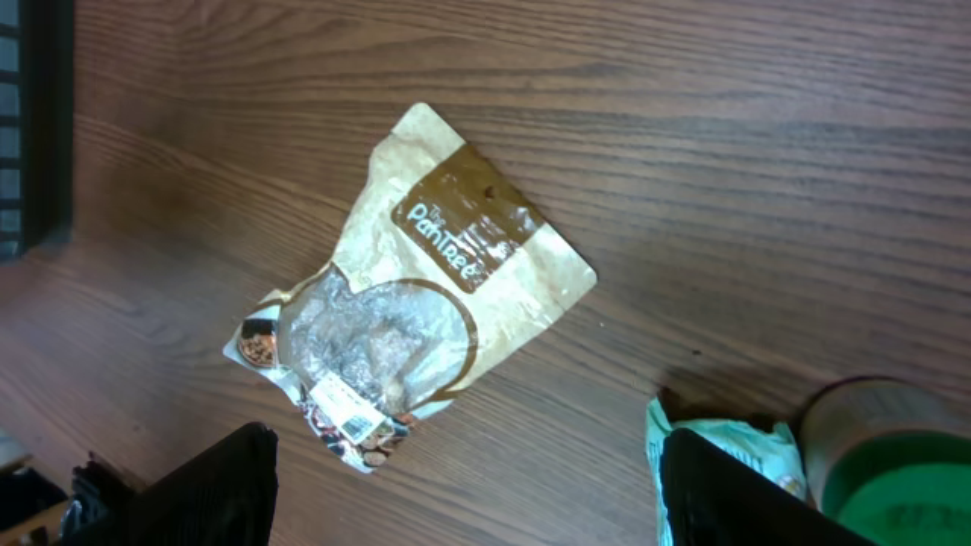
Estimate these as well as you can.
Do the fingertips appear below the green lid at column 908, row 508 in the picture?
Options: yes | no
no
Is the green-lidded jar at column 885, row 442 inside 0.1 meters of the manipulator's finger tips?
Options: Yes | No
No
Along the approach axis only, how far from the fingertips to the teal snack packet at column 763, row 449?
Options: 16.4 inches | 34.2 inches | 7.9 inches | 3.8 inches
3.8 inches
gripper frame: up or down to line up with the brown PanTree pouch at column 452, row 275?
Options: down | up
down
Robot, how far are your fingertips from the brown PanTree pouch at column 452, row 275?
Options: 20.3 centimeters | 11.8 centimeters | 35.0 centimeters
20.3 centimeters
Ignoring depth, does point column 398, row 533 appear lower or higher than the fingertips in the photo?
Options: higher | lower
lower
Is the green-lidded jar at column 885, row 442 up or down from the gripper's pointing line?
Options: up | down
down
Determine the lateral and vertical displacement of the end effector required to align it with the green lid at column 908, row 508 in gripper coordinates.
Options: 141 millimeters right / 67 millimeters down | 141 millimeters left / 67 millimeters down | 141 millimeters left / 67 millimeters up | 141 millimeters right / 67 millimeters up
141 millimeters right / 67 millimeters down
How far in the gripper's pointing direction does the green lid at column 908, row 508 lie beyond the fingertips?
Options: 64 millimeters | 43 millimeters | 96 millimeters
43 millimeters
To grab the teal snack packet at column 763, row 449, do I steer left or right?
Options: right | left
right
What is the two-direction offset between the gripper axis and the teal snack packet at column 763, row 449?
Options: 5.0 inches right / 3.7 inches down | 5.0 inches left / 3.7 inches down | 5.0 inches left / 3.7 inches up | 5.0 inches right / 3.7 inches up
5.0 inches right / 3.7 inches down
